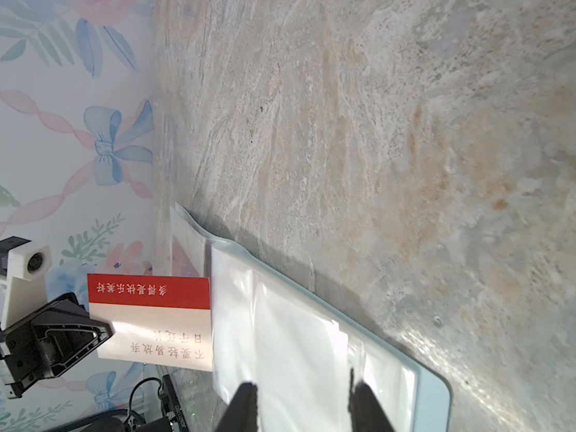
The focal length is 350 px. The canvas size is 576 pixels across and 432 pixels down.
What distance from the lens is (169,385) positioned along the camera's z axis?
2.164 ft

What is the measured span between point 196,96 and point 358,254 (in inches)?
12.55

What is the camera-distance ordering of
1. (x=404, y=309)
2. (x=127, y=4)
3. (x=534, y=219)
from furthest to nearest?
(x=127, y=4)
(x=404, y=309)
(x=534, y=219)

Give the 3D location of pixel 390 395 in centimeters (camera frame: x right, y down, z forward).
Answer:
(5.7, 9.2, 19.2)

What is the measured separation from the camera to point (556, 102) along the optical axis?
4.62 inches

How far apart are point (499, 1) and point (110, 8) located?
0.678 metres

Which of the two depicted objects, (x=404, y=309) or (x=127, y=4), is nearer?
(x=404, y=309)

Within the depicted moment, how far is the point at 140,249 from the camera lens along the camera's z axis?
783 mm

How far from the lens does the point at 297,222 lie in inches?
10.44

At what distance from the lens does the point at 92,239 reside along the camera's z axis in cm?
72.7

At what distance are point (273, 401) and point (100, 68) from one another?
0.611 meters

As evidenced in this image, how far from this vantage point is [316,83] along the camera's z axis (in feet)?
0.768

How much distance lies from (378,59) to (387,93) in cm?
2.0

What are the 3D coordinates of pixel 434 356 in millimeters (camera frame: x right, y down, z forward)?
(73, 65, 171)

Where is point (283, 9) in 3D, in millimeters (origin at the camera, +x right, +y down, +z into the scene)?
(-3, -147, 261)

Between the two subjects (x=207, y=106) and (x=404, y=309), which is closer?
(x=404, y=309)

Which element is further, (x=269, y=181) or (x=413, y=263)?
(x=269, y=181)

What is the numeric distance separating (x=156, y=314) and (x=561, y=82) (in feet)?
1.270

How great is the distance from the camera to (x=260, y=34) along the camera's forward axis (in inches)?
11.51

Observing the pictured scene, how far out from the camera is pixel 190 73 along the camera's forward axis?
452 mm

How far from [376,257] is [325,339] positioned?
0.067m

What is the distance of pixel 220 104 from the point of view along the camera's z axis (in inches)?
14.78

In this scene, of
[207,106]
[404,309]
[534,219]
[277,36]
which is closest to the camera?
[534,219]
